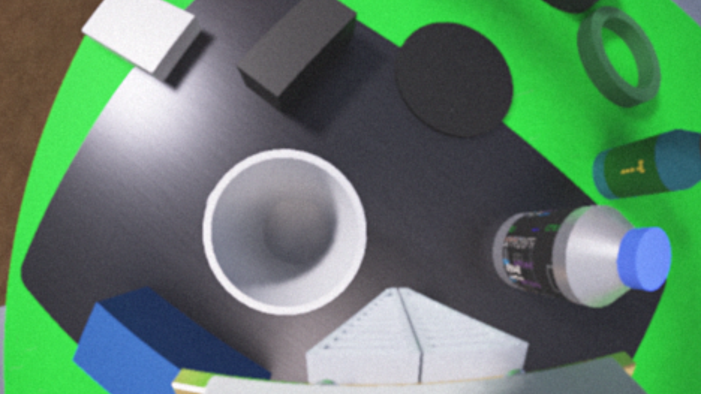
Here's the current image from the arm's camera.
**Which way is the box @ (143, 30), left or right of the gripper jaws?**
left

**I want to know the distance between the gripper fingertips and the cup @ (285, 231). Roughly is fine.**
13 cm

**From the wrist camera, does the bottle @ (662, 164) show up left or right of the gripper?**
right

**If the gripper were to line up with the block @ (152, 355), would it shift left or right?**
left

